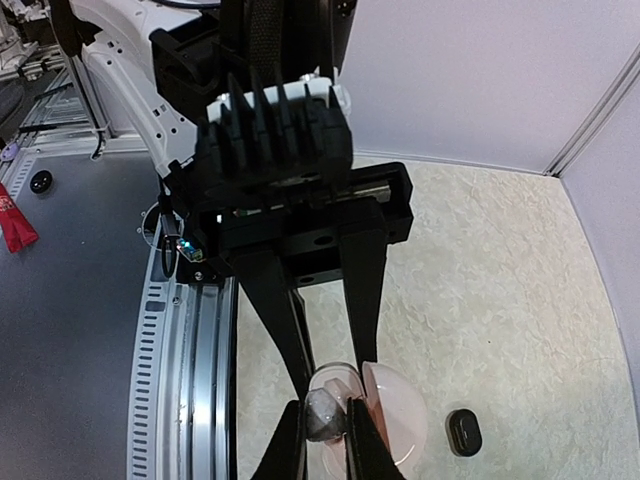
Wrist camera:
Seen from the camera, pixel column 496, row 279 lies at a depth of 51.0cm.
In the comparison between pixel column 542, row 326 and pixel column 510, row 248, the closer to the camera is pixel column 542, row 326.
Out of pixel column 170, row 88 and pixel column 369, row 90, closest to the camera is pixel column 170, row 88.
